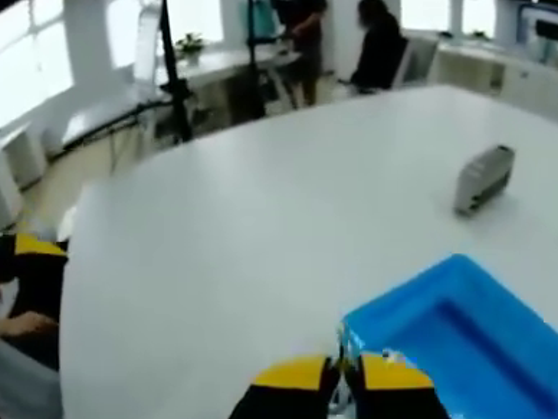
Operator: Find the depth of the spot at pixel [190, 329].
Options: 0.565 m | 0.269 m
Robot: 0.269 m
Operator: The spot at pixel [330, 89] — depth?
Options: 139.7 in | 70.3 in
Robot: 139.7 in
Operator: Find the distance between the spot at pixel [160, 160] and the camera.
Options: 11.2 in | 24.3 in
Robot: 24.3 in
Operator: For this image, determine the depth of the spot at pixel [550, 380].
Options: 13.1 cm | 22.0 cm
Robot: 13.1 cm
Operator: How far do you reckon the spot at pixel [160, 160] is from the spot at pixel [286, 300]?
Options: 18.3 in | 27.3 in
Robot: 18.3 in
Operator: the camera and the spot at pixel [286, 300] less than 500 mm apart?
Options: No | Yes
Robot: Yes
